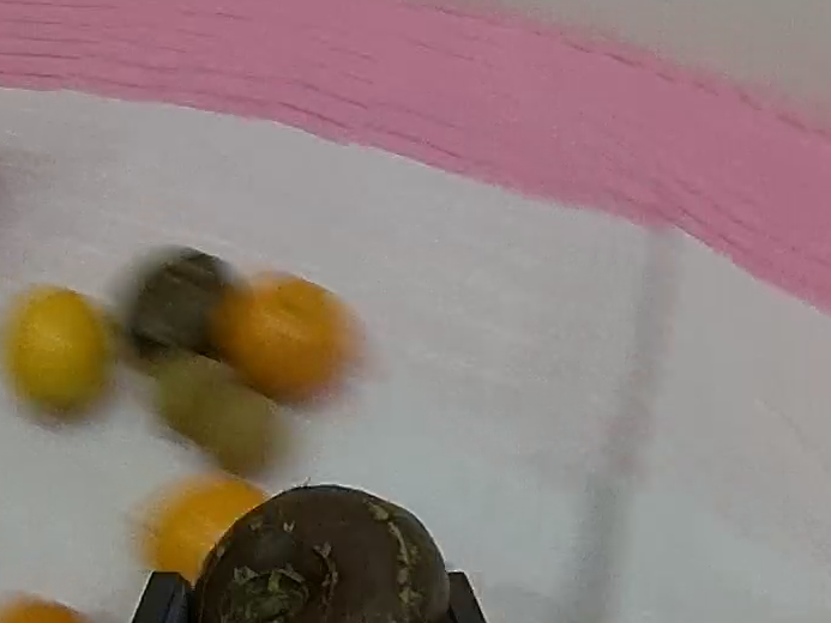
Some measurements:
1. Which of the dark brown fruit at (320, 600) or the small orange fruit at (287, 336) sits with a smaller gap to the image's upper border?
the small orange fruit
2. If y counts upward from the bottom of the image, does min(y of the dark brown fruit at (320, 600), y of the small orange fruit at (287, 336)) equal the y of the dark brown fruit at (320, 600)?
yes
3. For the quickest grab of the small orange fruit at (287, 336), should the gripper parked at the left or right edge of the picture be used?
left
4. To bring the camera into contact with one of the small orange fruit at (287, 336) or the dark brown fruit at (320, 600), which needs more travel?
the small orange fruit
